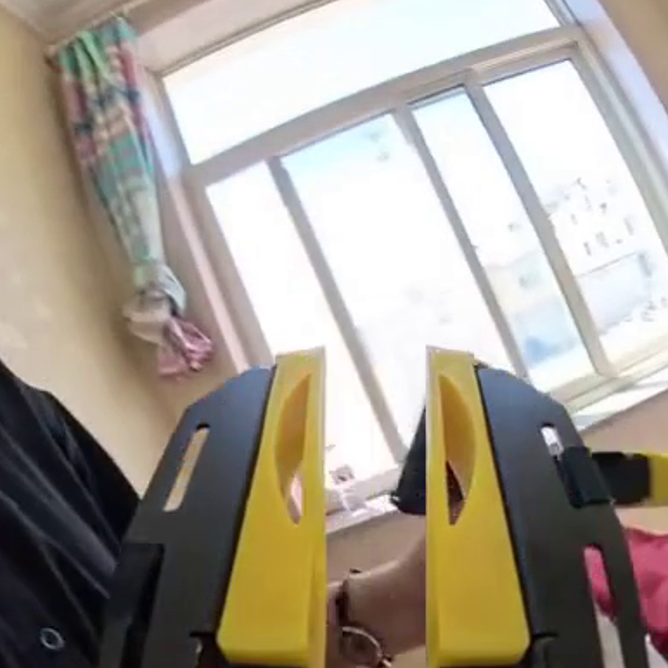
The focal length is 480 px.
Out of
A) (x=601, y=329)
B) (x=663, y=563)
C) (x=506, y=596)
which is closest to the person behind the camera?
(x=506, y=596)

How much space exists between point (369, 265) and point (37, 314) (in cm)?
124.0

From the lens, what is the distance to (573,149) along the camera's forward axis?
6.120ft

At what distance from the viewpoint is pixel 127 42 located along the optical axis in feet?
6.02

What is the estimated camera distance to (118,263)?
6.095 ft

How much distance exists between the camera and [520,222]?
185.8cm

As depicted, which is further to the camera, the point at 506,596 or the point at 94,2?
the point at 94,2

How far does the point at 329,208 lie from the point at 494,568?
199.0 centimetres

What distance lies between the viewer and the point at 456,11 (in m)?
1.94

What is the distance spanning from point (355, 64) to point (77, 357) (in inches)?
65.96

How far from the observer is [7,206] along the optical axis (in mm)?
1462

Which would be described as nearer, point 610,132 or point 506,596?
point 506,596

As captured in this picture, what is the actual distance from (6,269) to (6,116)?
0.70 m

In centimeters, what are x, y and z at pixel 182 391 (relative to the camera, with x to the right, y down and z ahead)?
(-59.5, 22.0, 184.0)

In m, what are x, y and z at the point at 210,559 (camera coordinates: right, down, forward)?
(-0.020, 0.035, 0.069)

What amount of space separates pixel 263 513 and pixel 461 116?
2163mm

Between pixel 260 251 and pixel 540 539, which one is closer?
pixel 540 539

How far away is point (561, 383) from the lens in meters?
1.78

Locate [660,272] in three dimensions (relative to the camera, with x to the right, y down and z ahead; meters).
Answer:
(1.399, -0.287, 1.789)

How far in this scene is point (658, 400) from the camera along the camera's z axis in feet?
4.93

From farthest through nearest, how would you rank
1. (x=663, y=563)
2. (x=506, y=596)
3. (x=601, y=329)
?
1. (x=601, y=329)
2. (x=663, y=563)
3. (x=506, y=596)

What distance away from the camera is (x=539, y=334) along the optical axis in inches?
71.46

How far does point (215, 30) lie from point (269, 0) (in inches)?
11.33
